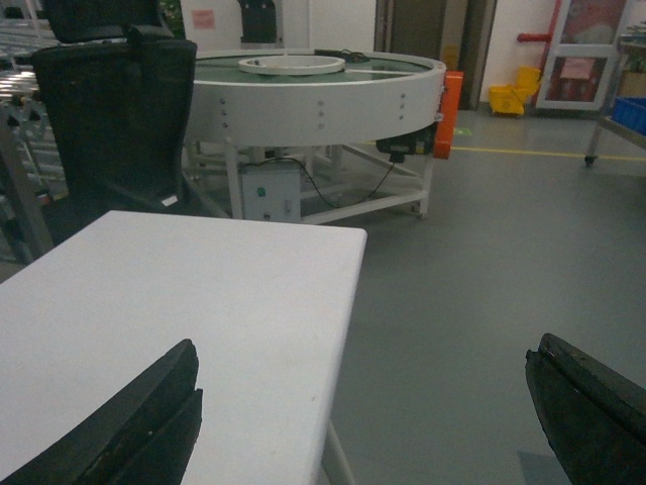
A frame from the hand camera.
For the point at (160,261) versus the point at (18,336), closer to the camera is the point at (18,336).
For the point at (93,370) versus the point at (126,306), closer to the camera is the point at (93,370).
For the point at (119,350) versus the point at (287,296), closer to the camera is the point at (119,350).
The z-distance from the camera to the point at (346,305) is 0.529m.
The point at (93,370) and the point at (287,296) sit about 0.233m from each other.
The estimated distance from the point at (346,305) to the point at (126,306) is 0.285m.
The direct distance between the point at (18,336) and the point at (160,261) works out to 0.201m.
